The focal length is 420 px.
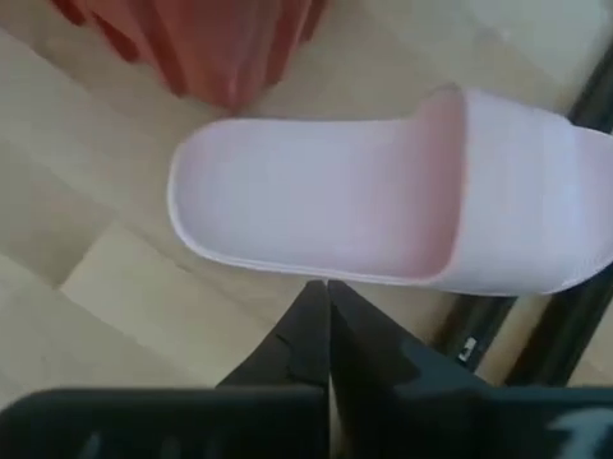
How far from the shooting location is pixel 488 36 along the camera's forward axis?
268mm

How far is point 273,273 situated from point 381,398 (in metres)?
0.170

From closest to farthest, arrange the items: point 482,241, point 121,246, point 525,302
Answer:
1. point 482,241
2. point 121,246
3. point 525,302

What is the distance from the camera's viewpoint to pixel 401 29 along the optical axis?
0.257 m

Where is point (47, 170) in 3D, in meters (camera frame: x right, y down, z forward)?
(-0.136, -0.031, 0.213)

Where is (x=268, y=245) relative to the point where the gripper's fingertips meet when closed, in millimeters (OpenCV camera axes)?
(-27, -10, 106)

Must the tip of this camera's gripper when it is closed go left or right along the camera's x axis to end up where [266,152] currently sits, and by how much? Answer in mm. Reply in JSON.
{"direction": "left", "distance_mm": 29}

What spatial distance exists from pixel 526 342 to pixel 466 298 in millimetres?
47

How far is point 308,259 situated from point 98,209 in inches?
4.49

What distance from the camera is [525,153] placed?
0.632ft

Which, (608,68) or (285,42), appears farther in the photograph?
(608,68)

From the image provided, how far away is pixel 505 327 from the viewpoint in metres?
0.252

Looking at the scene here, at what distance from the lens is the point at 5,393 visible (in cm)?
20.1

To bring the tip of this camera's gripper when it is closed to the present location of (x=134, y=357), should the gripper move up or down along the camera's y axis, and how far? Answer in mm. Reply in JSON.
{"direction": "down", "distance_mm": 49}

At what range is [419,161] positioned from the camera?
21.2 centimetres

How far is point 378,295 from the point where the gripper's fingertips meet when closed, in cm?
13.8

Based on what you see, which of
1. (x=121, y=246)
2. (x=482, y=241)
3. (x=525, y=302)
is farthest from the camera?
(x=525, y=302)

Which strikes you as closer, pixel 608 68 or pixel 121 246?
pixel 121 246

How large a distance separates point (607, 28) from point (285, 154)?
24.6cm

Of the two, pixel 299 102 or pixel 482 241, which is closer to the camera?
pixel 482 241

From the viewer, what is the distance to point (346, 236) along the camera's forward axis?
0.706ft

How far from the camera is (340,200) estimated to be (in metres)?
0.216

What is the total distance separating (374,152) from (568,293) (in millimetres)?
157

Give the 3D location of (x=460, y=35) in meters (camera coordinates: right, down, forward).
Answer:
(0.098, -0.124, 0.265)

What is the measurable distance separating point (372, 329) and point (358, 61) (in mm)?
214

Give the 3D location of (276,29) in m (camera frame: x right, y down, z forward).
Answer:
(-0.014, -0.095, 0.195)

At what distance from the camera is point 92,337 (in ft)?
0.693
